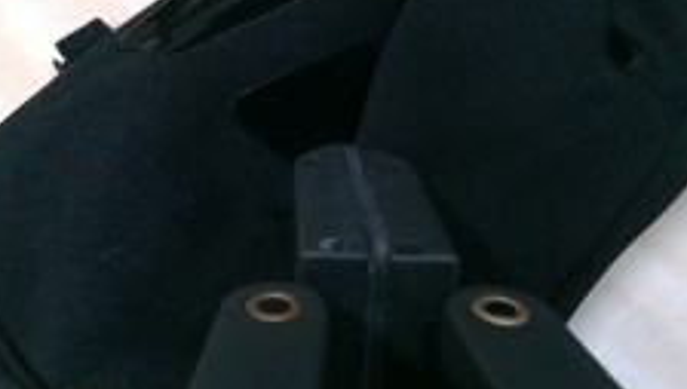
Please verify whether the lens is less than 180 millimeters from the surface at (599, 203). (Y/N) Y
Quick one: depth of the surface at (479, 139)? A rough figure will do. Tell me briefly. Estimated at 109 millimeters.
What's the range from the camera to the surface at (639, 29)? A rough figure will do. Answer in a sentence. I'd estimate 120 millimeters.
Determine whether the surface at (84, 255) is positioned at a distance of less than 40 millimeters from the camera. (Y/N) N
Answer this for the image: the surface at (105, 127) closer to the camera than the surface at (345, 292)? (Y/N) N
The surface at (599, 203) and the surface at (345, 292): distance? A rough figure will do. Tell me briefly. About 46 millimeters.
